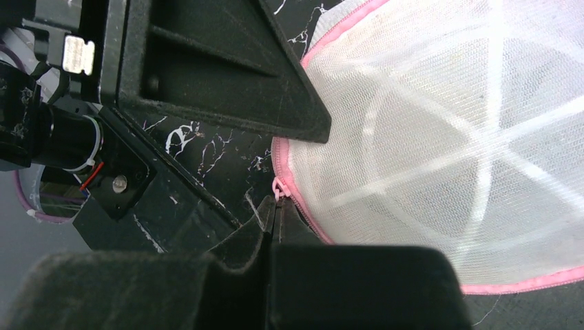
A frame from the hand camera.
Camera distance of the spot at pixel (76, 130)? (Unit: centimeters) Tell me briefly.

The estimated depth of the spot at pixel (76, 130) from the camera is 30.2 centimetres.

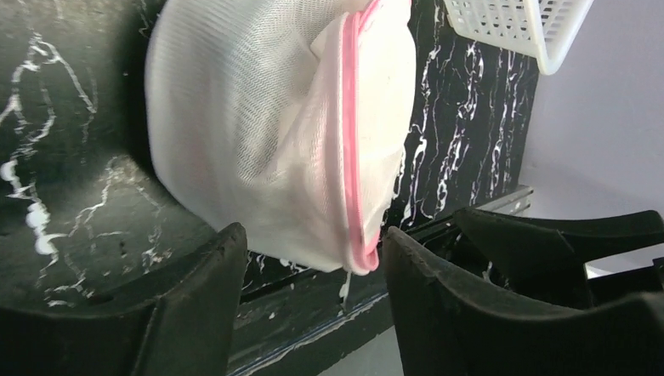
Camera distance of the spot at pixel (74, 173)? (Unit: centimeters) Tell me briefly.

The estimated depth of the spot at pixel (74, 173) from the camera is 18.8 centimetres.

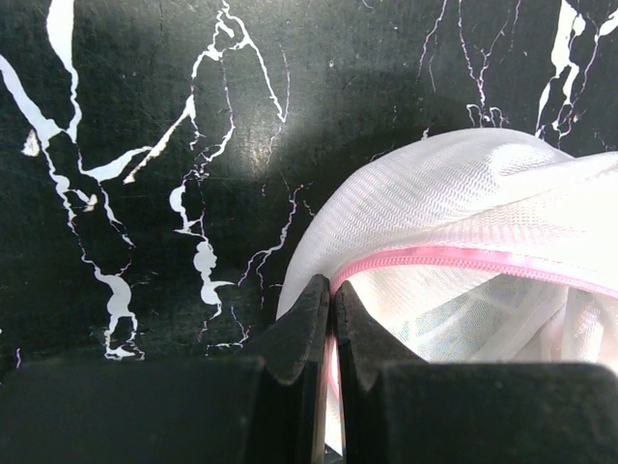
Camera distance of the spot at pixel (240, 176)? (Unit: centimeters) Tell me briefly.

The estimated depth of the spot at pixel (240, 176) from the camera is 15.7 centimetres.

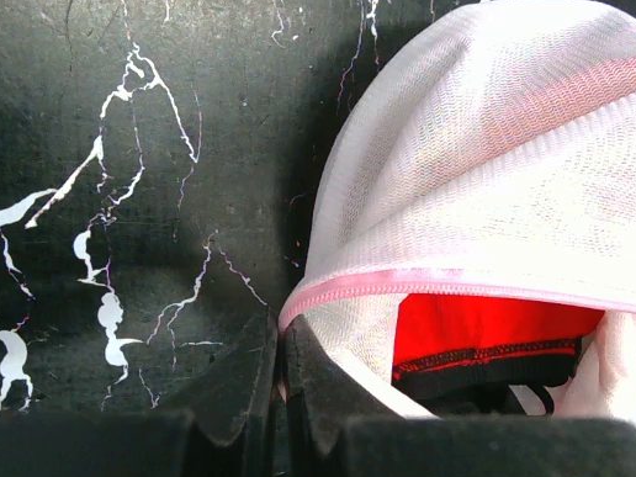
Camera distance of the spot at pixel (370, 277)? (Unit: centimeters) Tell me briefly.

The estimated depth of the spot at pixel (370, 277) from the camera is 11.9 centimetres.

